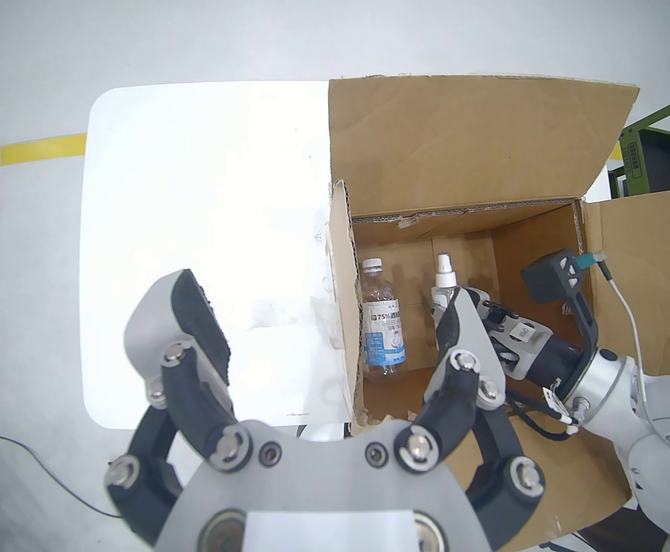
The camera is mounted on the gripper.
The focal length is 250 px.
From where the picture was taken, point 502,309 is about 12.5in away.
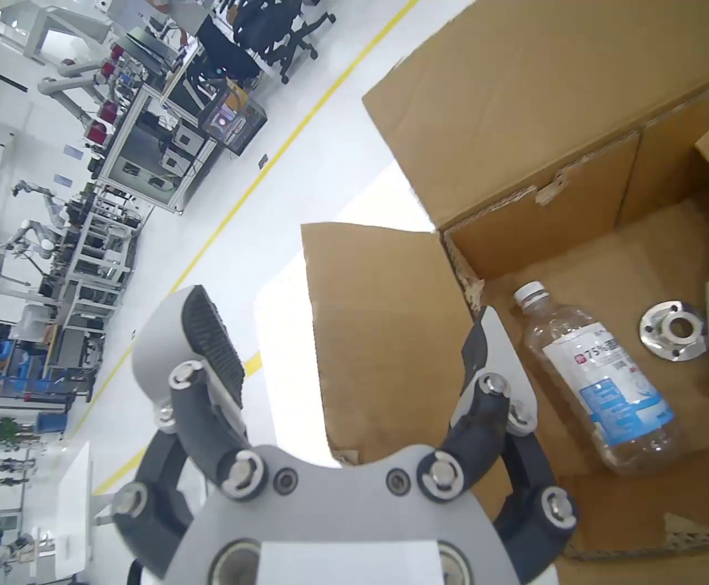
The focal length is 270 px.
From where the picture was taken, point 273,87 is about 98.1in away.
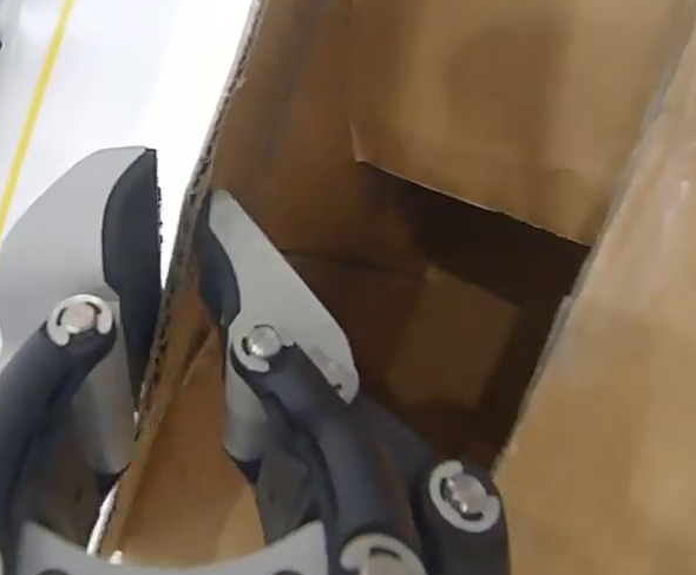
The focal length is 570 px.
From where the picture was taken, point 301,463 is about 3.3in away.
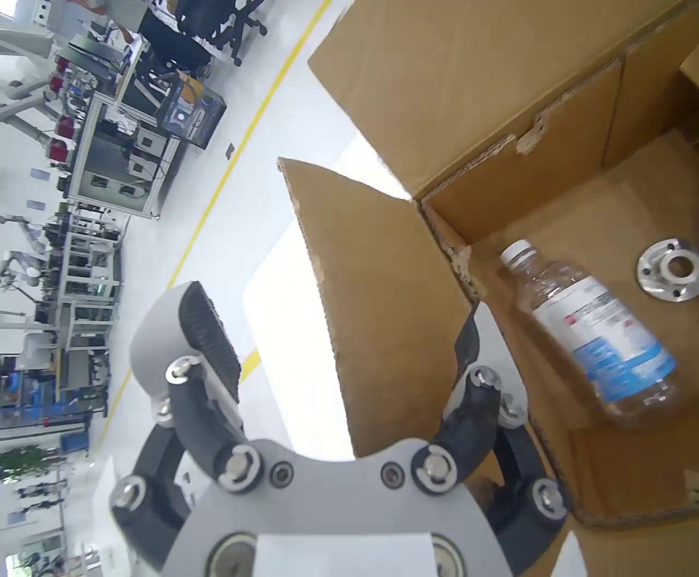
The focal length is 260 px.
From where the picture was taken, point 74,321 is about 142.9in away.
